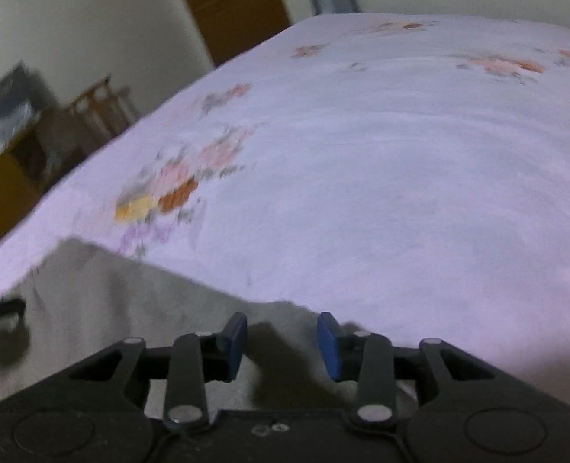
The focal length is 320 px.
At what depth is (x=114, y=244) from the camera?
1.122ft

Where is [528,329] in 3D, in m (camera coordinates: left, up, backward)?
(-0.131, -0.050, -0.131)

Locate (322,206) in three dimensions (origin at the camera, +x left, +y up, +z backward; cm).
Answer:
(-3.0, 2.0, -25.8)

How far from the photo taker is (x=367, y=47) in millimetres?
593

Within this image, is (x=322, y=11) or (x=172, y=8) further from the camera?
(x=172, y=8)

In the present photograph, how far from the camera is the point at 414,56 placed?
468 mm

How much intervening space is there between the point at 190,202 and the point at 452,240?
269mm

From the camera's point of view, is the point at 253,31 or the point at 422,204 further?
the point at 253,31

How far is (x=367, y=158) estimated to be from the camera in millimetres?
284

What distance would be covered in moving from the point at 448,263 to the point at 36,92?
210.5cm

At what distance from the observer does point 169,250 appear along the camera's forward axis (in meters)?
0.29

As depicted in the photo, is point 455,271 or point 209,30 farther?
point 209,30

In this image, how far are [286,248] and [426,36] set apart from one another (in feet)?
2.07

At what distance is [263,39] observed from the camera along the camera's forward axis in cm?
172.6

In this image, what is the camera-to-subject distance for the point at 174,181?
0.41 meters

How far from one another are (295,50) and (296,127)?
483 millimetres

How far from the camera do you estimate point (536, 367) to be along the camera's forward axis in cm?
11.4
